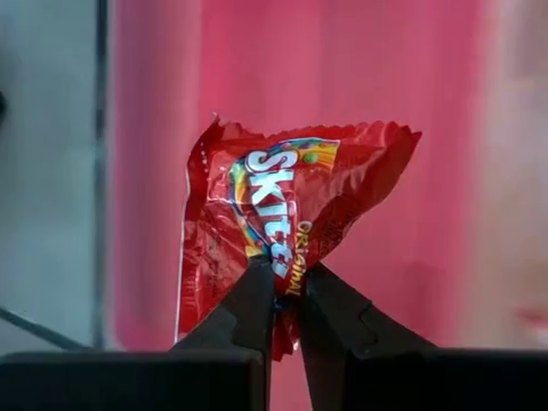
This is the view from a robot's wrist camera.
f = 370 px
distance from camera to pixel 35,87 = 1.69 metres.
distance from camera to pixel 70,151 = 1.61 metres.
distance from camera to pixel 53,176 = 1.68 metres.
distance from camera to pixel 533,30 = 0.18 metres.
